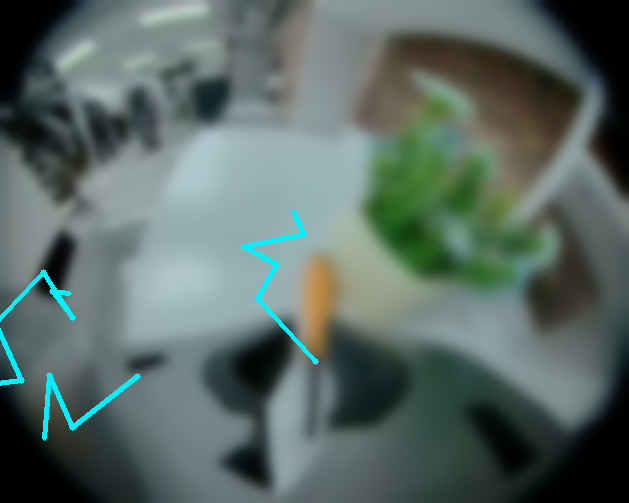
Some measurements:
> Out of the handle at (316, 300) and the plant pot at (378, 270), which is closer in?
The plant pot
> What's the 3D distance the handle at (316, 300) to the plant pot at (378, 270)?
6.0 centimetres
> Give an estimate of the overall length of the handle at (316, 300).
9.5 centimetres
